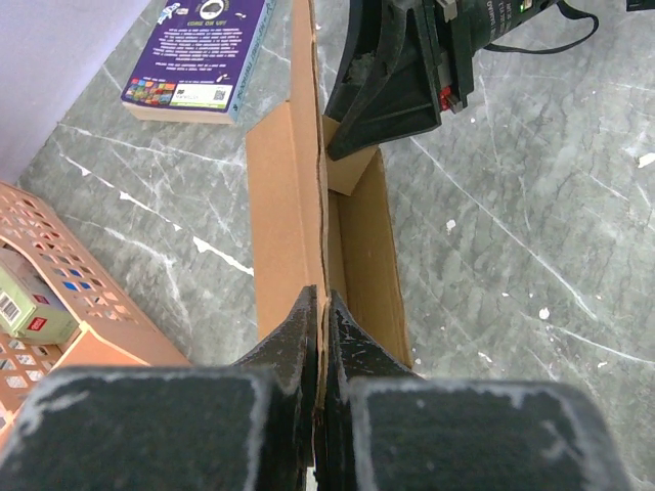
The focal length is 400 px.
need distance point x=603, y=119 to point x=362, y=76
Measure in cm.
About 20.3 centimetres.
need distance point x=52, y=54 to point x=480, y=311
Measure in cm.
About 55.7 centimetres.
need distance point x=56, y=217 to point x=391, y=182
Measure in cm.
About 37.0 centimetres.
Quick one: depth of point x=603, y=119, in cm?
About 31.6 centimetres.
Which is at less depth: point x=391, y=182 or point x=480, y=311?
Point x=480, y=311.
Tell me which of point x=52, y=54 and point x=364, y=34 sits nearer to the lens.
Point x=364, y=34.
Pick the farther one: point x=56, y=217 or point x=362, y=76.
Point x=56, y=217.
